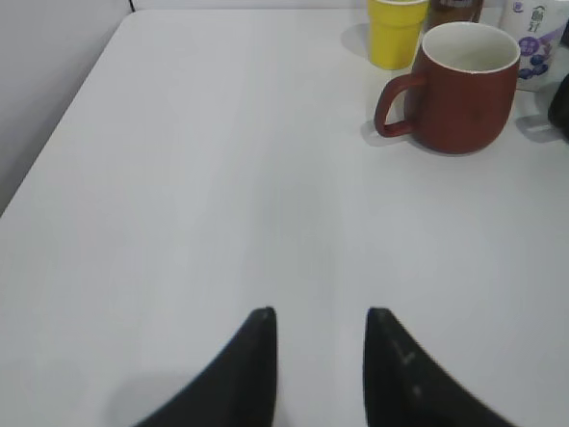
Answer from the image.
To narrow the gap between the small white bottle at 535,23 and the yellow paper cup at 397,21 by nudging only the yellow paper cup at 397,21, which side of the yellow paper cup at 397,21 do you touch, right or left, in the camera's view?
left
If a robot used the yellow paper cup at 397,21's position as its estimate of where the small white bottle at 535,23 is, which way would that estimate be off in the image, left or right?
left
